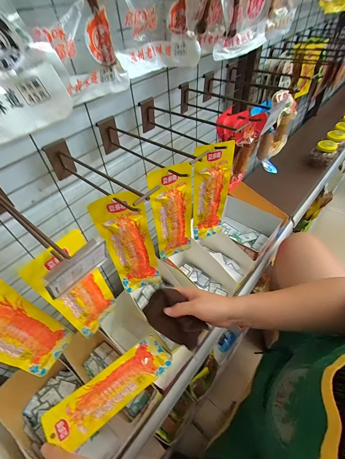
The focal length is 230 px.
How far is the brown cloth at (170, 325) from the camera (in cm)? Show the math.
Edge pixels: (150, 296), (199, 336)
Real size ≈ 10.8 cm
Size in the image = √((199 − 150)² + (336 − 296)²) = 63 px
Distance = focal length × real size ÷ size in the image = 230 × 10.8 ÷ 63 = 39.4 cm
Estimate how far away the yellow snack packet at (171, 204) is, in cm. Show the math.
Edge pixels: (164, 167), (179, 252)
Real size ≈ 15.7 cm
Size in the image = √((179 − 164)² + (252 − 167)²) = 86 px
Distance = focal length × real size ÷ size in the image = 230 × 15.7 ÷ 86 = 42.0 cm
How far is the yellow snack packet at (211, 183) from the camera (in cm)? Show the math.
Edge pixels: (214, 143), (213, 234)
Real size ≈ 18.2 cm
Size in the image = √((214 − 213)² + (234 − 143)²) = 91 px
Distance = focal length × real size ÷ size in the image = 230 × 18.2 ÷ 91 = 46.0 cm
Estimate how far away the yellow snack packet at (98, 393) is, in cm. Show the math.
Edge pixels: (48, 441), (163, 348)
Real size ≈ 27.4 cm
Size in the image = √((163 − 48)² + (441 − 348)²) = 148 px
Distance = focal length × real size ÷ size in the image = 230 × 27.4 ÷ 148 = 42.6 cm
